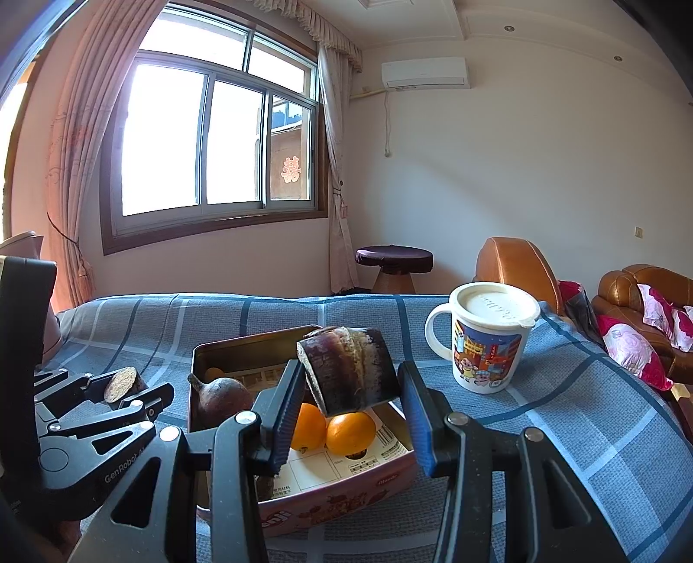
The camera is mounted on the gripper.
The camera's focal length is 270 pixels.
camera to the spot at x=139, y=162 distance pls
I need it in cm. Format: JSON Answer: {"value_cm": 89}
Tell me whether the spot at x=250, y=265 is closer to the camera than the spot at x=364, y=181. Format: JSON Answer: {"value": true}
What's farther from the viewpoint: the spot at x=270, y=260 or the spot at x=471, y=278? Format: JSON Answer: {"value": "spot at x=471, y=278"}
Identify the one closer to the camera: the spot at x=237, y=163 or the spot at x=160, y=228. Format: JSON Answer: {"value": "spot at x=160, y=228"}
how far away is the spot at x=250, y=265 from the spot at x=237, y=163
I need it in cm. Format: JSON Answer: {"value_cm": 70}
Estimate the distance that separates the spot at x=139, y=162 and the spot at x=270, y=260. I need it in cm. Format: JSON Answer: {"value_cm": 111}
